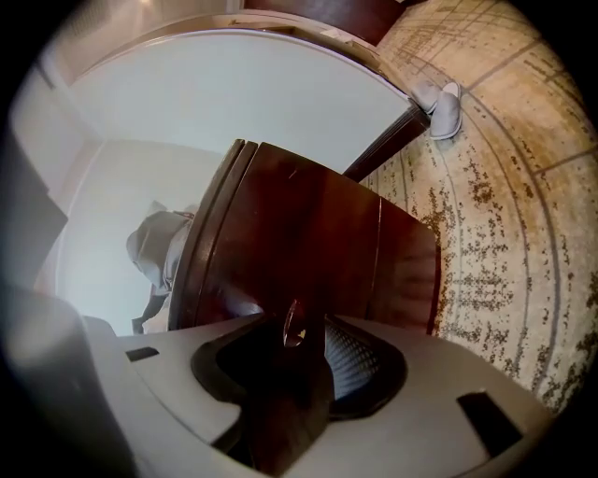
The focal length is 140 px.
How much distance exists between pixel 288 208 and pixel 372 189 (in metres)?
0.603

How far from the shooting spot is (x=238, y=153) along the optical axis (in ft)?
0.445

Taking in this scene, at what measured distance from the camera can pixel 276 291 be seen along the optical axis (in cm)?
13.2

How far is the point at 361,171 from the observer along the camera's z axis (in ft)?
2.094

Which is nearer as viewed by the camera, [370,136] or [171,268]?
[171,268]

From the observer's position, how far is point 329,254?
0.501ft

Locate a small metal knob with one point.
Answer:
(293, 325)

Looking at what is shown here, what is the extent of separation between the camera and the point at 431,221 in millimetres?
298

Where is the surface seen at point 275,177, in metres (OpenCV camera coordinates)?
(-0.027, -0.072, 0.144)

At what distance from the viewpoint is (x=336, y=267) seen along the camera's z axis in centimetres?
15.3

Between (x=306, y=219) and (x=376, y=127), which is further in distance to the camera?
(x=376, y=127)

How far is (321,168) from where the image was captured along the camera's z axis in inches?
6.33

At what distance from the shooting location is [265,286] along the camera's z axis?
130mm

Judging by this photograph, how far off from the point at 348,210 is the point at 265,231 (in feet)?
0.332

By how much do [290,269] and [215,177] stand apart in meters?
0.123

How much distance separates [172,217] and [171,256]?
141mm

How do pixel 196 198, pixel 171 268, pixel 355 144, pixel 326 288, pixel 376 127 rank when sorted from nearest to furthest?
pixel 326 288 → pixel 171 268 → pixel 376 127 → pixel 355 144 → pixel 196 198

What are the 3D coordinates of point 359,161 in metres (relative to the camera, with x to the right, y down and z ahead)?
(0.281, -0.394, 0.587)
